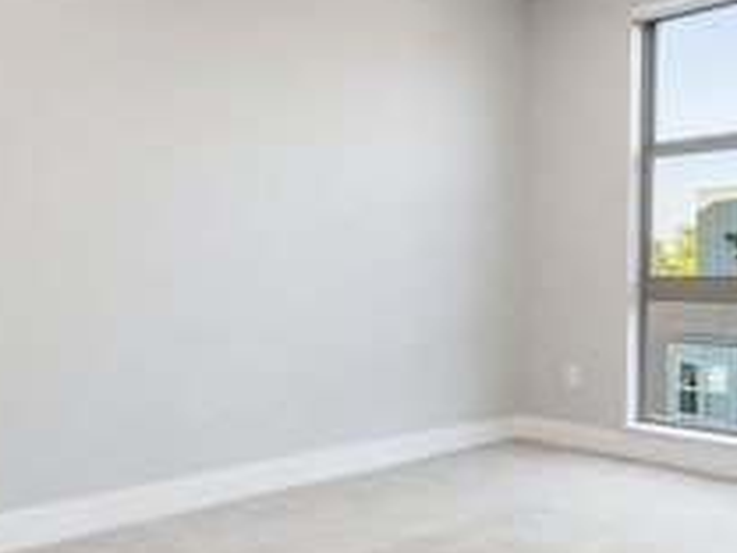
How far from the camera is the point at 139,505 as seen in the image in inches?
131

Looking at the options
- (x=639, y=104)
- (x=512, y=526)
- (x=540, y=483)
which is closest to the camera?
(x=512, y=526)

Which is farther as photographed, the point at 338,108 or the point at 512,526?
the point at 338,108

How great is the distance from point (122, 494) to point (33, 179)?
3.91 ft

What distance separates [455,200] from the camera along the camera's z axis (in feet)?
15.3

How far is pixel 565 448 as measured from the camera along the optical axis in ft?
15.6

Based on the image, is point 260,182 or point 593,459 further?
point 593,459

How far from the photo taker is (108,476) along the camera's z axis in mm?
3252

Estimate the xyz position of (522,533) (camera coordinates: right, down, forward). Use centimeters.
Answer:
(57, 93, 316)

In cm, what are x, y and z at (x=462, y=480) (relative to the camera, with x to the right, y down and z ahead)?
(44, 93, 398)

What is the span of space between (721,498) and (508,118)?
237 cm

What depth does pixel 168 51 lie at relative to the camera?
3.43 meters

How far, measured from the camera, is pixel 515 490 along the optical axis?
12.4ft

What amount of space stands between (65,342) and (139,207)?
1.88ft

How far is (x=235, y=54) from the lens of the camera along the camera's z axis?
3.66 meters

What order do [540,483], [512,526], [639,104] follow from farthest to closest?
[639,104], [540,483], [512,526]

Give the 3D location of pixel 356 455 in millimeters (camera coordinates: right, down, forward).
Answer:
(-46, 841, 4134)

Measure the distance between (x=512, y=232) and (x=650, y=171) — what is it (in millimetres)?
833

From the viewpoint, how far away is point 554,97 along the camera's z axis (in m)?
4.94

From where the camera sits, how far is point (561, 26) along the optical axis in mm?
4926

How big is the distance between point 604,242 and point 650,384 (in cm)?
80

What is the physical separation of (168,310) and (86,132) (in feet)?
2.41
